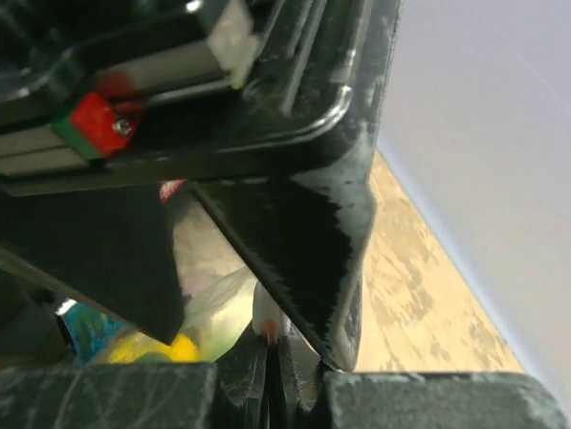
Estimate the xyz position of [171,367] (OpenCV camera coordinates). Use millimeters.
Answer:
(-9, 13, 34)

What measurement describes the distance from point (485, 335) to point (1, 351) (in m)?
0.542

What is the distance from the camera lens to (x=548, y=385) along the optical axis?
0.534 m

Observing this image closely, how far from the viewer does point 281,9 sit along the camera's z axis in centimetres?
5.5

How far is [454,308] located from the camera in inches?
21.94

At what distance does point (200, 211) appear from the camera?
0.492 m

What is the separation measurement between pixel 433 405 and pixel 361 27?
39 millimetres

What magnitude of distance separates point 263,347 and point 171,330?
40 millimetres

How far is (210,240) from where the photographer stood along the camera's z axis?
18.65 inches

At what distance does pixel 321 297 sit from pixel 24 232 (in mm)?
66

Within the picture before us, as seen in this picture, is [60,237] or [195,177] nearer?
[195,177]

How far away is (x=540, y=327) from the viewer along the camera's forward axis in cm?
53.5

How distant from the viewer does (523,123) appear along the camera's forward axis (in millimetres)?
524

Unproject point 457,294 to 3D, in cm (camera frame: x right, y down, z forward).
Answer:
(23.8, 11.0, 57.4)

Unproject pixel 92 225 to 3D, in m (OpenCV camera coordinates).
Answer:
(-0.049, 0.003, 0.104)

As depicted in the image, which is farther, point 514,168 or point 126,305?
point 514,168

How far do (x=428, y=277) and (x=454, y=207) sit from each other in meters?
0.122

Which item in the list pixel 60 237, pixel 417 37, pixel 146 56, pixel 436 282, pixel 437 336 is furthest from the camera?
pixel 417 37

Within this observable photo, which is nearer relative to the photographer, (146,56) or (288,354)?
(146,56)

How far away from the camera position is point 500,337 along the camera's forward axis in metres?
0.558

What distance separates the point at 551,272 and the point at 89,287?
0.564 meters

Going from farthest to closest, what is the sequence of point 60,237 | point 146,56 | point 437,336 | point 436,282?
point 436,282, point 437,336, point 60,237, point 146,56

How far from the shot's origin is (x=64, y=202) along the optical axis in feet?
0.317
